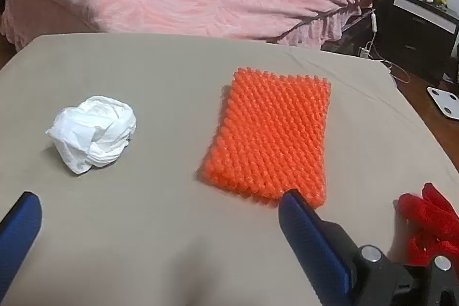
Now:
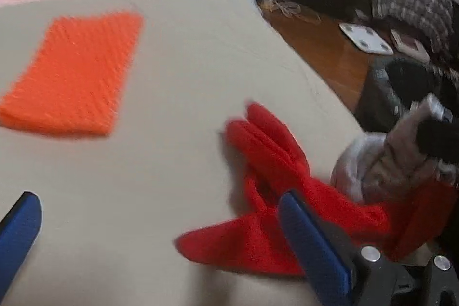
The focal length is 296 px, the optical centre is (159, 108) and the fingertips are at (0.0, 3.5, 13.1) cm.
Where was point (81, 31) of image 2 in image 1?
[272, 89]
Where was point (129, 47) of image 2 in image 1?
[322, 117]
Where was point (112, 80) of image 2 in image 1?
[315, 150]
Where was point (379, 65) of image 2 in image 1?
out of view
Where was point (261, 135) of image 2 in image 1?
[436, 209]
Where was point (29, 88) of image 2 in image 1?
[237, 147]
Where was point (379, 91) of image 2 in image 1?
out of view
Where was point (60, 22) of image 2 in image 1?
[247, 75]
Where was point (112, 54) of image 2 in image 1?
[309, 121]
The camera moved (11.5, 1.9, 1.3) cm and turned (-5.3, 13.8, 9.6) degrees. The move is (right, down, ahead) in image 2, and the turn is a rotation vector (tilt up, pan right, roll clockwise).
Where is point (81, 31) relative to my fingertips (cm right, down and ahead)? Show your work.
In image 1: (272, 89)
Lens distortion: too large to triangulate
Estimated depth ≈ 28.1 cm
Right of the camera ≈ -7.8 cm
Down from the camera ≈ -7.7 cm
From the fingertips = (right, down, depth) − fingertips = (-7.8, -7.7, 28.1) − (0.0, 3.5, 13.1) = (-7.8, -11.2, 15.0) cm
Between the fingers? no
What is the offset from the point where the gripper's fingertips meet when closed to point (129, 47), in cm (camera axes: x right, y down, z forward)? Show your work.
In image 1: (322, 117)
Lens distortion: too large to triangulate
Estimated depth ≈ 26.2 cm
Right of the camera = (x − centre x) × depth ÷ focal length = (129 − 159) × 26.2 ÷ 296 = -2.7 cm
Down from the camera = (y − centre y) × depth ÷ focal length = (47 − 108) × 26.2 ÷ 296 = -5.4 cm
From the fingertips = (right, down, depth) − fingertips = (-2.7, -5.4, 26.2) − (0.0, 3.5, 13.1) = (-2.7, -8.9, 13.1) cm
Between the fingers? no
